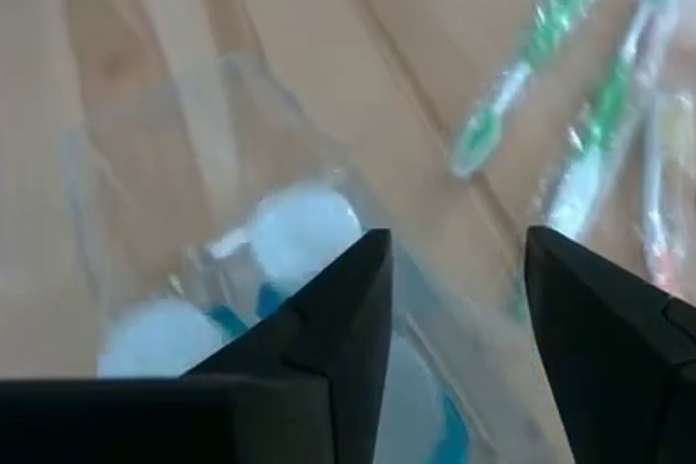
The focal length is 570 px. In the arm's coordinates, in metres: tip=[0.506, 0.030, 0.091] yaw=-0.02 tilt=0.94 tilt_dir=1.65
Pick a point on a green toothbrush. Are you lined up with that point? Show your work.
Green toothbrush: at (565, 6)
Spot straight below the gripper: (483, 373)
Gap right in the picture ≈ 0.048 m
Gap up in the picture ≈ 0.162 m
Picture right, in the arm's axes = (cos(yaw), sin(yaw)) = (cos(-0.02), sin(-0.02)) = (1.000, -0.020)
Picture up, in the arm's axes = (-sin(yaw), cos(yaw)) = (0.020, 1.000)
Move = gap right × picture right + gap up × picture up = 0.048 × (1.000, -0.020) + 0.162 × (0.020, 1.000) = (0.051, 0.161) m
New position = tip + move = (0.506, 0.030) + (0.051, 0.161) = (0.557, 0.191) m
Length of the move = √(0.051² + 0.161²) = 0.169 m
Lined up (within 0.02 m)? 0.169 ≥ 0.02, so no
